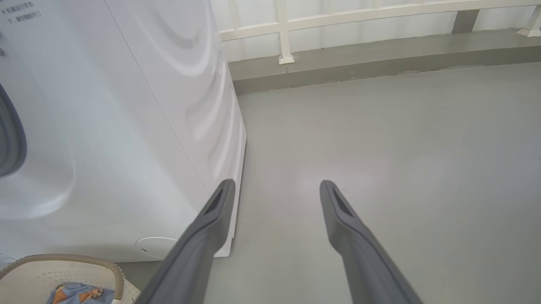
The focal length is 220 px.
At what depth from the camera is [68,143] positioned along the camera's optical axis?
0.766 ft

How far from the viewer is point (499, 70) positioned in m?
0.88

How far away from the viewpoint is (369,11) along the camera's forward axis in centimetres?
96.9

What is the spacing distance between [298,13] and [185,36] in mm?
828

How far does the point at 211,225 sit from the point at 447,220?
1.887ft

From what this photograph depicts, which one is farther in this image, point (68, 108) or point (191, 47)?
point (191, 47)

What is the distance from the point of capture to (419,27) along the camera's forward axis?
3.625 feet

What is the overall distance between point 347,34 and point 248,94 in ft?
1.97

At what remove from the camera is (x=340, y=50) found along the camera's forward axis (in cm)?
111.3

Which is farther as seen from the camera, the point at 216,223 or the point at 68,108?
the point at 68,108

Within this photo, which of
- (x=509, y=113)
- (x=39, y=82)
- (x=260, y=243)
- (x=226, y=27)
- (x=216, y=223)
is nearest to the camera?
(x=216, y=223)

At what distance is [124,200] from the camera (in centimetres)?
30.1

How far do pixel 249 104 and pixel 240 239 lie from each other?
25.30 inches

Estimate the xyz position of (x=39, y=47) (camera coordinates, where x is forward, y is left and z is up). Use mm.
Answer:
(169, 186, 84)

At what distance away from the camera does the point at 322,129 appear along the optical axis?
0.77 metres

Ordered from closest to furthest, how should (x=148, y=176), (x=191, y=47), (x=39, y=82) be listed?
(x=39, y=82), (x=148, y=176), (x=191, y=47)

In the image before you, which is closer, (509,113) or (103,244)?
(103,244)

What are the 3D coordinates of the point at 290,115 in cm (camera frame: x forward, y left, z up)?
(86.7, -7.7, 14.3)

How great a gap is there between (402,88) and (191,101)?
0.88m

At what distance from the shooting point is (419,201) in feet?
1.65

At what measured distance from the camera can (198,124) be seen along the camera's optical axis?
362mm

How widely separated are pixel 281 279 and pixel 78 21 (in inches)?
18.41

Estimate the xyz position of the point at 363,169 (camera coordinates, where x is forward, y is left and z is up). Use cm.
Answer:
(60.6, -26.1, -4.9)
